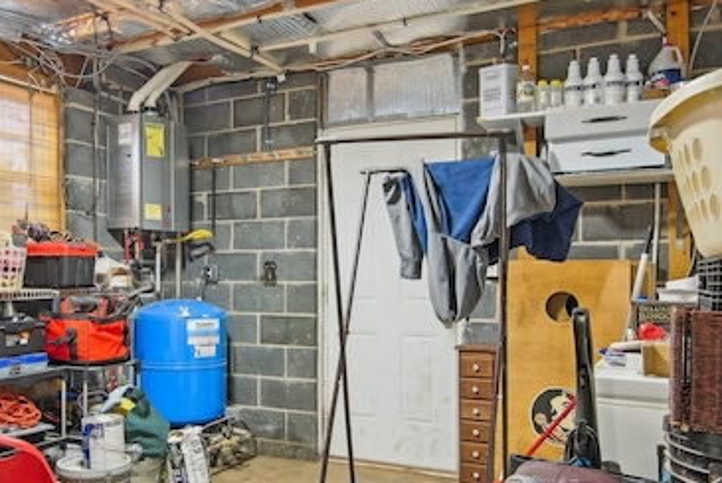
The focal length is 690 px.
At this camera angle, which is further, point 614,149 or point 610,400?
point 614,149

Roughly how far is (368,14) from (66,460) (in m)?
2.79

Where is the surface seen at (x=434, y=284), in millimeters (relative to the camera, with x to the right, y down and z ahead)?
(256, 156, 2564)

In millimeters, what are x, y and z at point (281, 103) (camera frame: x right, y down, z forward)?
(-567, -962, 4866)

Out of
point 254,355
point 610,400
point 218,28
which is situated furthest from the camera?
point 254,355

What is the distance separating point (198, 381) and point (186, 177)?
156cm

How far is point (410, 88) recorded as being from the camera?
4.59 m

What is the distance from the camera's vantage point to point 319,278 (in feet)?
15.5

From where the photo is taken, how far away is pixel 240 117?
4981mm

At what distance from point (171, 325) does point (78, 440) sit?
961 mm

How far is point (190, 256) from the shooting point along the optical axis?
5.09m

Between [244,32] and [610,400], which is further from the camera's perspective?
[244,32]

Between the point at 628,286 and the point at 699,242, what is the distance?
2.61 m

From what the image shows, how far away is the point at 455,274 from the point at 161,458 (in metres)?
1.92

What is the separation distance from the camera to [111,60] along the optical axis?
4305 millimetres

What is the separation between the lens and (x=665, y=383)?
6.75 ft

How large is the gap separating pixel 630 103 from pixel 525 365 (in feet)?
4.48

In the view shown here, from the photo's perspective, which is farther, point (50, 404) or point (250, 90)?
point (250, 90)

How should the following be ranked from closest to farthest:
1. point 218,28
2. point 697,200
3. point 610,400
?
1. point 697,200
2. point 610,400
3. point 218,28

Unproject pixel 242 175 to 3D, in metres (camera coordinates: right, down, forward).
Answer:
(-0.87, -0.48, 4.97)

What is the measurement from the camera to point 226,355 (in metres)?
4.84

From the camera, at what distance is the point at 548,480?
4.60 ft

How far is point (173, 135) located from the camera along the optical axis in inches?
189
